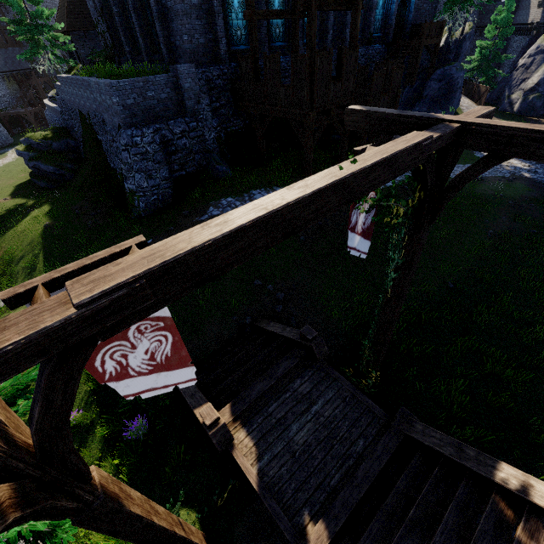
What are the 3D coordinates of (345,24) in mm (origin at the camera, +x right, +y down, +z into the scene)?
(5330, -17963, 19719)

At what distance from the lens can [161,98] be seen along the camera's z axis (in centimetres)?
1383

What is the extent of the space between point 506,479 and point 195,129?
17.4m

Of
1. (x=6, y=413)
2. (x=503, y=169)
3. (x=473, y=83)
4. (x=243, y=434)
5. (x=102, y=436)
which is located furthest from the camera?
(x=473, y=83)

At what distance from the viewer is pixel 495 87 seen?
35156mm

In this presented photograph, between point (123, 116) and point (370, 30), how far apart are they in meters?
20.5

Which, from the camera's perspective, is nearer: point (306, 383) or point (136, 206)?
point (306, 383)

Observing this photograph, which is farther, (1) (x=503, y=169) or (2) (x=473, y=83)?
(2) (x=473, y=83)

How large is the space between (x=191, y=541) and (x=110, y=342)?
4.03m

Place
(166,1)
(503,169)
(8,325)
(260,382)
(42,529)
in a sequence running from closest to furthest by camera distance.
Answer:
(8,325) → (42,529) → (260,382) → (166,1) → (503,169)

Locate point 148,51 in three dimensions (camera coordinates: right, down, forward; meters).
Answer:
(-7.76, -13.84, 17.06)

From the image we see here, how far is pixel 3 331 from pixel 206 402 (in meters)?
5.71

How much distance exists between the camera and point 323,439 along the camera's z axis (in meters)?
5.70

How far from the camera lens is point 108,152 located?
17422mm

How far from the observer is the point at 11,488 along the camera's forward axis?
1539 mm

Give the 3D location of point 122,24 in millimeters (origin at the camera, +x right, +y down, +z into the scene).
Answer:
(-9829, -16326, 17922)

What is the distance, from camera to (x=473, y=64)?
35.3m

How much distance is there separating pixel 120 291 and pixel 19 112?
5525 cm

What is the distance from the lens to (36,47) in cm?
2344

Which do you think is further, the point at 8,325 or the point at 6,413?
the point at 6,413

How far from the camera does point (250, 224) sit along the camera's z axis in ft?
6.59

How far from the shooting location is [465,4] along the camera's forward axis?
22188mm

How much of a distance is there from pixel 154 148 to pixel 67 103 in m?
15.5
